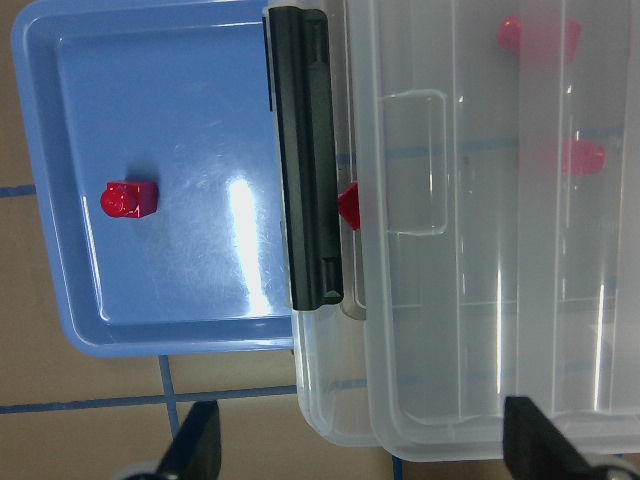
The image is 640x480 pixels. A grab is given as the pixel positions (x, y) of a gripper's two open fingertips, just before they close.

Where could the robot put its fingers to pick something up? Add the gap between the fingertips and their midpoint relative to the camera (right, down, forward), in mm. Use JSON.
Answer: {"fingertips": [[90, 196], [171, 203]], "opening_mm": 76, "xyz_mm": [-177, -39, 429]}

